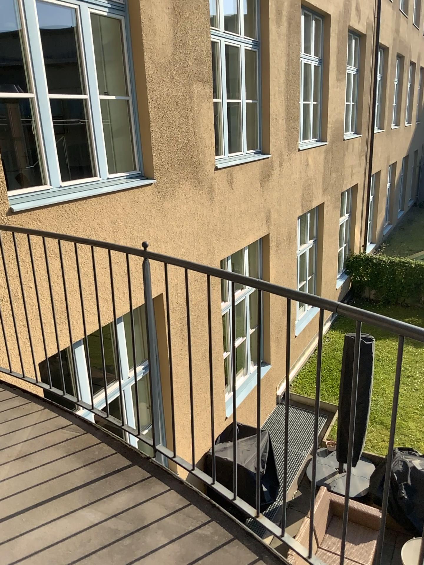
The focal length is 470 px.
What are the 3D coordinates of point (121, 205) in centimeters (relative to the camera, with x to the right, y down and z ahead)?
(-90, -74, 461)

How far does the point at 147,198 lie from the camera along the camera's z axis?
4.71 meters

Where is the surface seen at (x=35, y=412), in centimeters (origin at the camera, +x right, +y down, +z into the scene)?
(-101, 75, 266)

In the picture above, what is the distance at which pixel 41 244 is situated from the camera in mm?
3768

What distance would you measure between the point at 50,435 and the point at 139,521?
2.62 feet

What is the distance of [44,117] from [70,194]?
26.2 inches

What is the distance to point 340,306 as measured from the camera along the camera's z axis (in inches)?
51.5

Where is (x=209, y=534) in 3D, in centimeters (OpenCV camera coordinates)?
(-1, 98, 182)

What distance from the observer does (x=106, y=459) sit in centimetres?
227

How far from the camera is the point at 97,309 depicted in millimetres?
4082

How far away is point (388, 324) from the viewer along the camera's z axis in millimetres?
1224

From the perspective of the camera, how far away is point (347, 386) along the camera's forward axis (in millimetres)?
1364

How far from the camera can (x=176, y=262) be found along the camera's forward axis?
1.75m

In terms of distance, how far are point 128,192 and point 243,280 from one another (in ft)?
10.8

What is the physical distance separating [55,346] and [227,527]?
2.63 metres

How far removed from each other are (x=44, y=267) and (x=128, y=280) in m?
0.79

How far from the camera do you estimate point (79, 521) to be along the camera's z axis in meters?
1.92
